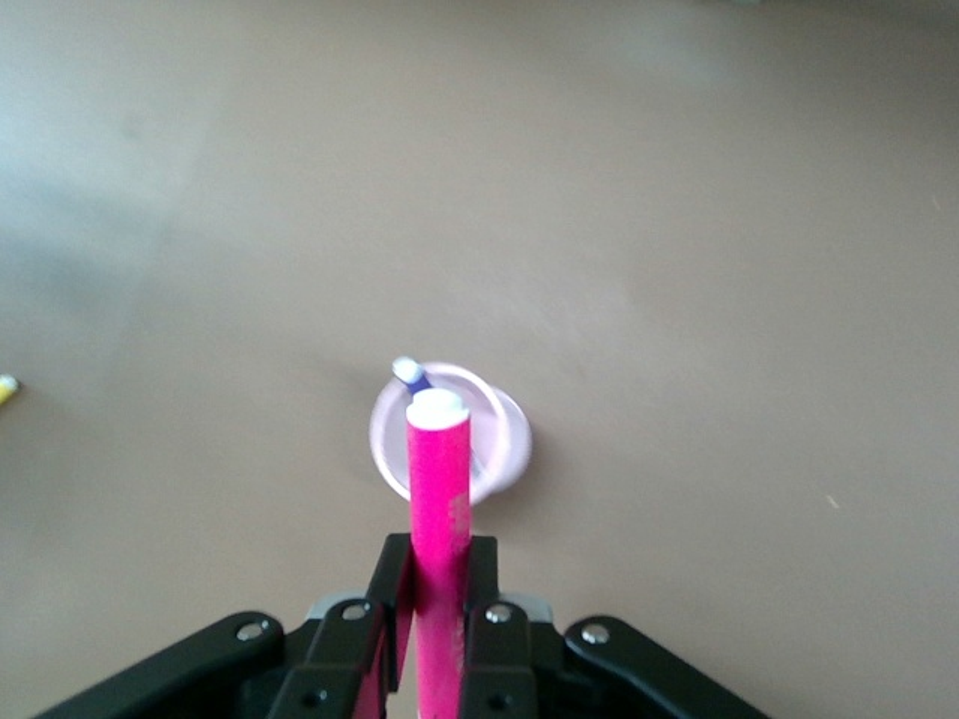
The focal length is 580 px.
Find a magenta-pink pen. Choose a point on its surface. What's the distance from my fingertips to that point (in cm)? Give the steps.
Where the fingertips would meet: pixel (445, 573), depth ≈ 16.4 cm
Magenta-pink pen: pixel (438, 415), depth ≈ 13.2 cm
Ahead = object depth - fingertip depth = 13.2 - 16.4 = -3.2 cm
Right of the fingertips ≈ 0.1 cm
Down from the fingertips ≈ -4.8 cm
Distance = √(ahead² + right² + down²) = √((-3.2)² + 0.1² + (-4.8)²) = 5.8 cm
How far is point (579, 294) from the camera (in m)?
0.455
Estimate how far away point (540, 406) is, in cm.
45.0
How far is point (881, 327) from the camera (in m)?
0.397
